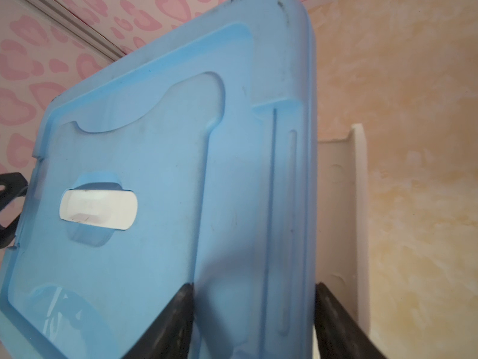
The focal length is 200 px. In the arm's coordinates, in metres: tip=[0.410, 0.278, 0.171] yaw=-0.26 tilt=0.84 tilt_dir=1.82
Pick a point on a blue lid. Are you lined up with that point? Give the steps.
Blue lid: at (187, 126)
Spot straight below the gripper: (250, 295)
Error right in the image ≈ -0.034 m
Error up in the image ≈ 0.083 m
Image right, in the arm's axes = (cos(yaw), sin(yaw)) = (cos(-0.26), sin(-0.26)) = (0.966, -0.257)
Image up, in the arm's axes = (-sin(yaw), cos(yaw)) = (0.257, 0.966)
Move = error right × image right + error up × image up = -0.034 × (0.966, -0.257) + 0.083 × (0.257, 0.966) = (-0.012, 0.089) m
Target = tip + move = (0.410, 0.278) + (-0.012, 0.089) = (0.398, 0.367) m
Length of the move = √((-0.012)² + 0.089²) = 0.090 m
Lined up (within 0.02 m)? 0.090 ≥ 0.02, so no
